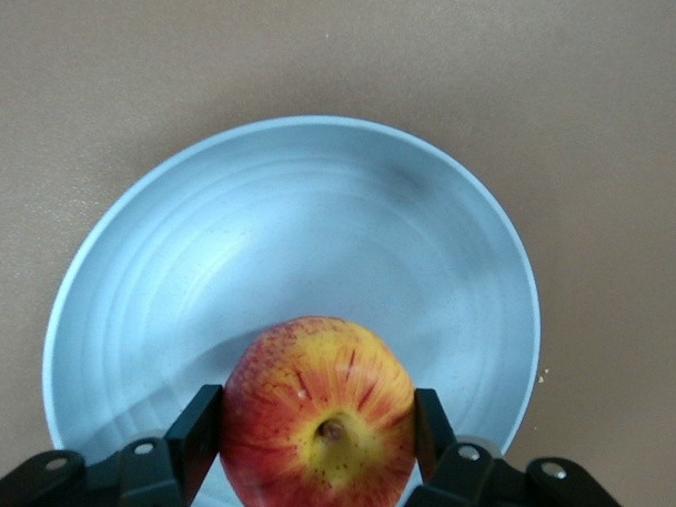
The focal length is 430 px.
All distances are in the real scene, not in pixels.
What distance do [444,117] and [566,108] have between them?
64 millimetres

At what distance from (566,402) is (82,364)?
240 mm

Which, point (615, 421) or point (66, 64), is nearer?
point (66, 64)

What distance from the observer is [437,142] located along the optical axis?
19.5cm

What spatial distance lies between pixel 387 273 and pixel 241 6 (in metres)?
0.124

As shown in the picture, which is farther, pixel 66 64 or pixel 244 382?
pixel 66 64

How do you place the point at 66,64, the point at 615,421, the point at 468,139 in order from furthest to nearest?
1. the point at 615,421
2. the point at 468,139
3. the point at 66,64

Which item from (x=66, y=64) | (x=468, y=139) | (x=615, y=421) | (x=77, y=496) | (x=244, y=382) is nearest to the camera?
(x=77, y=496)

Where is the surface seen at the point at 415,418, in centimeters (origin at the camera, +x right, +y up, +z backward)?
(2.7, -5.6, -14.5)

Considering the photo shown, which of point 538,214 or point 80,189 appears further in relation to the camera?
point 538,214

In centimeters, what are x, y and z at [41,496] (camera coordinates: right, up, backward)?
(-6.5, -5.3, -9.4)

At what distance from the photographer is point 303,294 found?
0.188 metres

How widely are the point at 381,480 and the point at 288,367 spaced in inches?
1.77

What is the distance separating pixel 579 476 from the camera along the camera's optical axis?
9.9 centimetres

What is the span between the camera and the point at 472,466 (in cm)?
10.5

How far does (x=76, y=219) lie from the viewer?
169 mm

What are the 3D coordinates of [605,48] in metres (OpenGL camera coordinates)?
(0.129, 0.099, -0.205)

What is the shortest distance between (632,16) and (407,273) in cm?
16.6

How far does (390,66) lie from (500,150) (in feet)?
0.214

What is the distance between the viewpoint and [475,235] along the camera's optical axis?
0.618ft

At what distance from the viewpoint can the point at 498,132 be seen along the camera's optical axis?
0.200 meters

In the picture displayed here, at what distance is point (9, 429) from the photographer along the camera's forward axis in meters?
0.176

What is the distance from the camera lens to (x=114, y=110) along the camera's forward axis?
0.542 feet
